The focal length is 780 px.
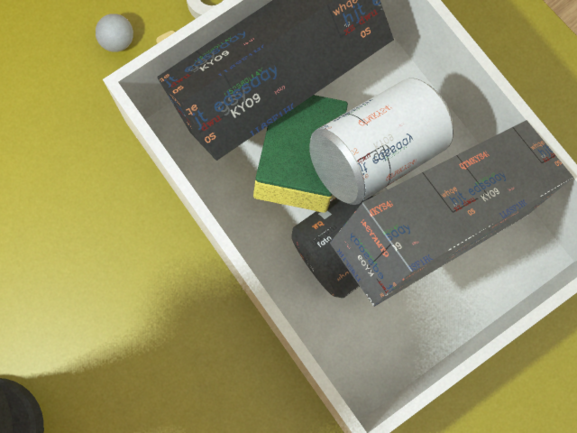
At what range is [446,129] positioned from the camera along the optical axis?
68.4cm

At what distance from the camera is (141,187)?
0.812 metres

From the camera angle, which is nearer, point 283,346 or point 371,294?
point 371,294

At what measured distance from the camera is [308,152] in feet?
2.387

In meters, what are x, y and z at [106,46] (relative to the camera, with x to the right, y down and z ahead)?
(-0.192, -0.179, 0.816)

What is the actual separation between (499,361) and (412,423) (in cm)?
10.7

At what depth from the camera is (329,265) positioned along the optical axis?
71.3cm

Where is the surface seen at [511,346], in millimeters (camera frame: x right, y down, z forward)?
(222, 130, 786)

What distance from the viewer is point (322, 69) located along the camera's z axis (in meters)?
0.721

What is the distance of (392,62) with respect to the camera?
0.844 meters

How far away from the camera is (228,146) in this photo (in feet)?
2.341

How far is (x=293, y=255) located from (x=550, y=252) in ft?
0.858

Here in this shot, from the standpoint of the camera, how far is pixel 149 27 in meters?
0.850

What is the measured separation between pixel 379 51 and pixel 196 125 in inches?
10.15

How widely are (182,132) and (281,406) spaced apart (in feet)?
0.986

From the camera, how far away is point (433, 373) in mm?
723

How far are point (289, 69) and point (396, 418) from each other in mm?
317

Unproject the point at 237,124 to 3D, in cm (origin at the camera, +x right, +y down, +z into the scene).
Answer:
(-4.6, -8.3, 70.7)

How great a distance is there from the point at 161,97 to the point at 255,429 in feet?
1.143
